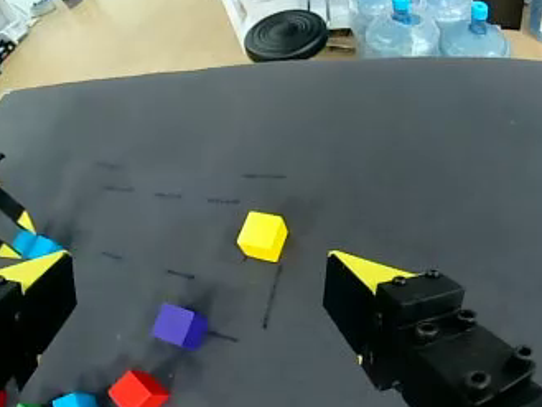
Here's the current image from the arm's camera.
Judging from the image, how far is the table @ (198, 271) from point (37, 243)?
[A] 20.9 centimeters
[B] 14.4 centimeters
[A] 20.9 centimeters

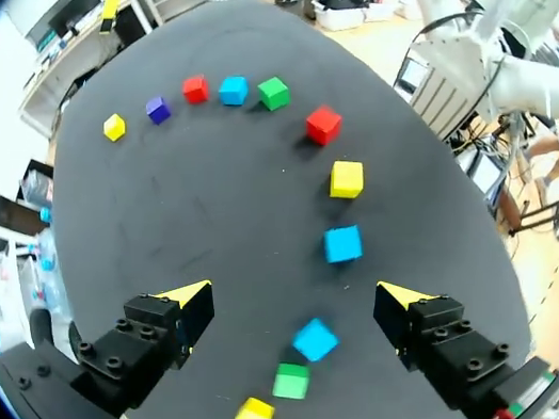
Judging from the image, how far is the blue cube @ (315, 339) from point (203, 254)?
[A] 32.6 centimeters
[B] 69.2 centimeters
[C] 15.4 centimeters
[C] 15.4 centimeters

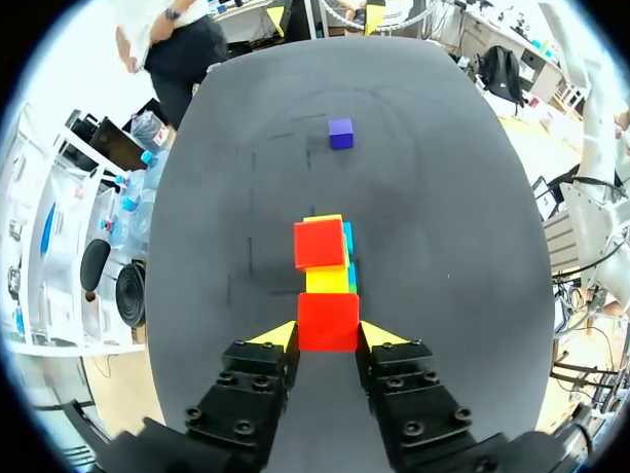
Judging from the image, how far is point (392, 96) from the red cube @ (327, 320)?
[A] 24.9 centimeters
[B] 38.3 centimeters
[B] 38.3 centimeters

